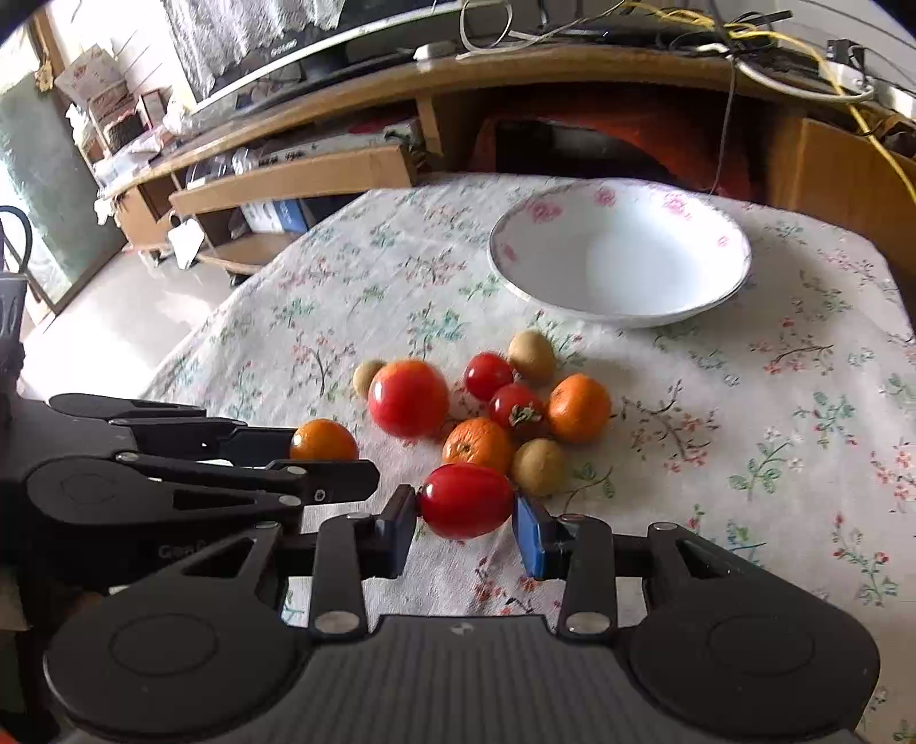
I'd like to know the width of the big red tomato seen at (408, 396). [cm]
4.2 cm
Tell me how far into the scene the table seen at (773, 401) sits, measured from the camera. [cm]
18.5 cm
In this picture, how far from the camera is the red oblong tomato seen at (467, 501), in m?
0.129 m
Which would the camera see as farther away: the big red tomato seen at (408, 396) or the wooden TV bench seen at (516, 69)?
The wooden TV bench
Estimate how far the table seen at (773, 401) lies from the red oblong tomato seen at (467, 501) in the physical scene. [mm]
178 mm
